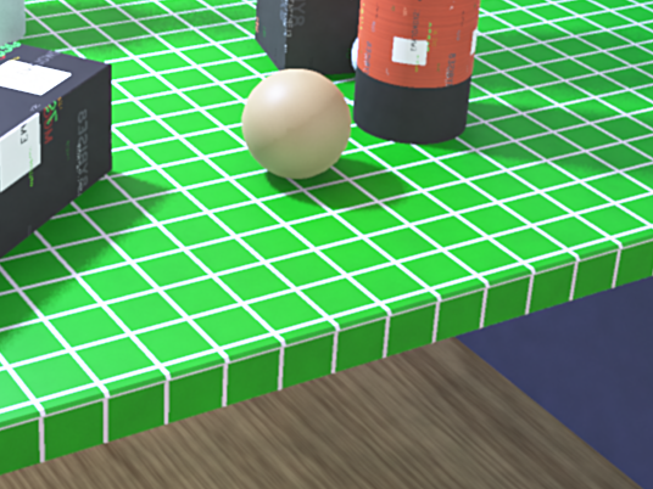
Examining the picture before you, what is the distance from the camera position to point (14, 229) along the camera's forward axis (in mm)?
846

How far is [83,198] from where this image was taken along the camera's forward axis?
90.8cm

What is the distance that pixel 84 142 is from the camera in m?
0.900

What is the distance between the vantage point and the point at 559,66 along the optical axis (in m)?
1.134

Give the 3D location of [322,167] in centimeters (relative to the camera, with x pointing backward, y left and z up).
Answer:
(-92.7, 0.3, 4.6)

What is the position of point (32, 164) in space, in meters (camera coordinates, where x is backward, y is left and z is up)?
(-0.848, 0.160, 0.044)

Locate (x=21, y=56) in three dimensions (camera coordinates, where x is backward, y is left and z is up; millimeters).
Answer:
(-909, 178, 110)

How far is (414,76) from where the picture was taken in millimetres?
977

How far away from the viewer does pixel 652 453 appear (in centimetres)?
170.5

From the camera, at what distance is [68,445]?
738 mm

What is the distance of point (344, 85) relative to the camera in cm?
107.8

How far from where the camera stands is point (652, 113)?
1.068 metres
